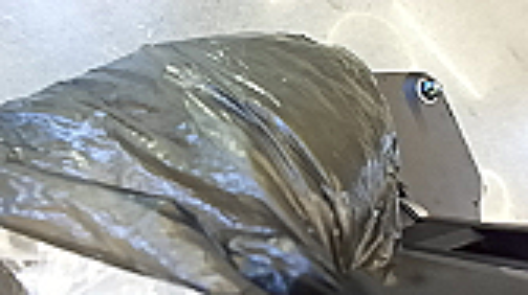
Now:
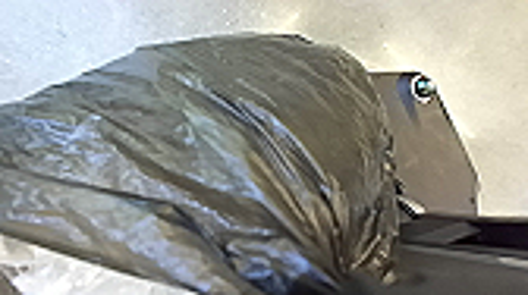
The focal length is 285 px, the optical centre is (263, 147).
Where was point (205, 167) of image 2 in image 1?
[207, 165]
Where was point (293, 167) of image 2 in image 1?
[296, 167]
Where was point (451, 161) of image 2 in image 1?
[455, 164]
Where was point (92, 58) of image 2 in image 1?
[97, 52]
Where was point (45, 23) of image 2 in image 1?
[51, 16]
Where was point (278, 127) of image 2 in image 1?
[281, 126]
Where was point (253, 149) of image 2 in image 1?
[256, 148]
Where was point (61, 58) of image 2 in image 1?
[66, 51]
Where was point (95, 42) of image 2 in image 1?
[101, 36]
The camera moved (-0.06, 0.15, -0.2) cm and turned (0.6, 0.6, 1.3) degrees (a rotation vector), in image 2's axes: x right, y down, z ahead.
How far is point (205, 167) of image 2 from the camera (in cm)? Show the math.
Match in image 1: (207, 165)
Lens distortion: small
Without the rotation = (207, 165) rotated by (-0.6, -0.6, -1.3) degrees = (204, 169)
Disparity in y = 169 - 167 = 2 px, too small to triangulate
Depth ≈ 13.3 cm
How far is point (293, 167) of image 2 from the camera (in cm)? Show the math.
Match in image 1: (296, 167)
Lens distortion: small
Without the rotation = (296, 167) rotated by (-0.6, -0.6, -1.3) degrees = (293, 169)
Disparity in y = 169 - 167 = 2 px, too small to triangulate
Depth ≈ 13.2 cm
